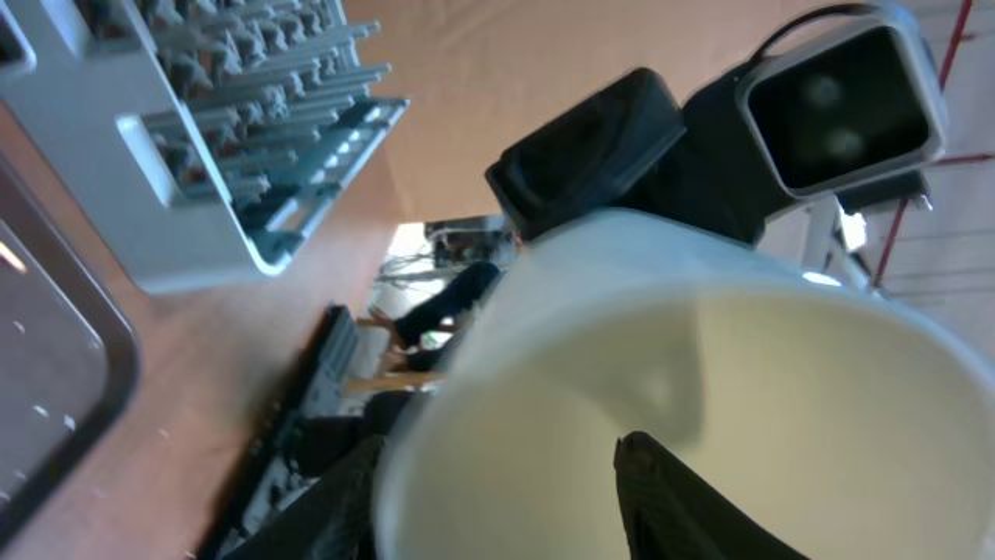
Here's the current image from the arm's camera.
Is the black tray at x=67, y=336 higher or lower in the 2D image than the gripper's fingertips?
In the 2D image, the black tray at x=67, y=336 appears higher than the gripper's fingertips.

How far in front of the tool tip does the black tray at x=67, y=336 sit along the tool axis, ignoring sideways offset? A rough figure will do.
Depth-wise, along the approach, the black tray at x=67, y=336 lies in front of the fingers by 196 mm.

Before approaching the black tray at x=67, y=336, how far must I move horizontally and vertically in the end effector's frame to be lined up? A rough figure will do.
In the end effector's frame, pointing the fingers straight at the black tray at x=67, y=336 calls for a shift of 274 mm left and 98 mm down.

